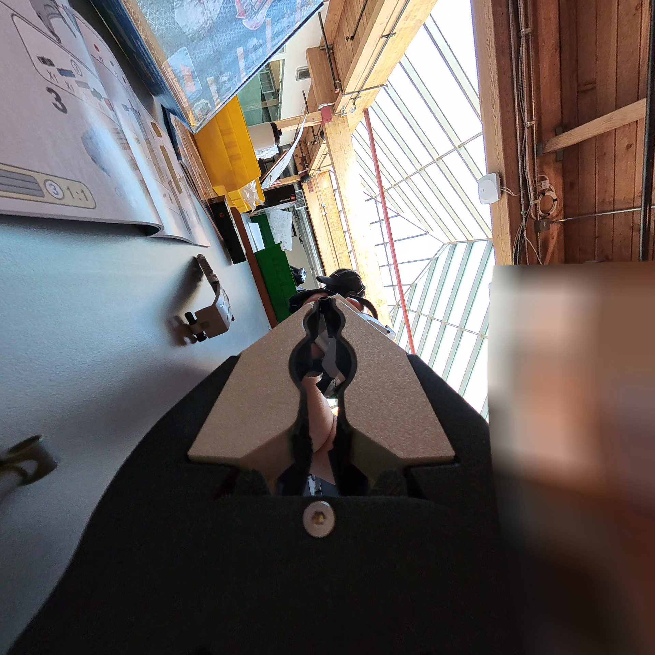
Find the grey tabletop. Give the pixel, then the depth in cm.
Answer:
(70, 372), 8.6 cm

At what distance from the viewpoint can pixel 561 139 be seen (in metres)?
2.151

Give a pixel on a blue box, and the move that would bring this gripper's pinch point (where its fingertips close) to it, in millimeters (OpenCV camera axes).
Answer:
[213, 53], offset (-107, -243, 105)

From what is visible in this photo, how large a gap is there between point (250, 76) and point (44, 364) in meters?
0.391

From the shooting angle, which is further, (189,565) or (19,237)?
(19,237)

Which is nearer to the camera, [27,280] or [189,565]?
[189,565]

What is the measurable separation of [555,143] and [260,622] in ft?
10.589

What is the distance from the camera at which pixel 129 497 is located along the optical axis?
57mm

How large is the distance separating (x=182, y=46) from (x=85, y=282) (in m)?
0.252

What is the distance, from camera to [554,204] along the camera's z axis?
250.4cm

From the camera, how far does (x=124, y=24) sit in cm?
19.9

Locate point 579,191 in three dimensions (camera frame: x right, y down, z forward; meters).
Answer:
(2.220, -1.199, 2.418)

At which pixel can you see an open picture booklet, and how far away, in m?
[70,141], 0.103 m

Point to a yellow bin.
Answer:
(227, 152)

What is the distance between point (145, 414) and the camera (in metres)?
0.116

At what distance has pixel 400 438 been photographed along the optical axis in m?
0.068

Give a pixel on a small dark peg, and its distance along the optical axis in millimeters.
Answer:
(323, 300), 134 millimeters

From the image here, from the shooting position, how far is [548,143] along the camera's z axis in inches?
88.97

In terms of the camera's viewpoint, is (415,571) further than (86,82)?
No

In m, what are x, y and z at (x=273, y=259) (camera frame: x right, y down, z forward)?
(-0.191, -0.243, 0.975)

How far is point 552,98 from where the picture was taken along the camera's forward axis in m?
2.309

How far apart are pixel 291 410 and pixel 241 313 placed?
0.380m
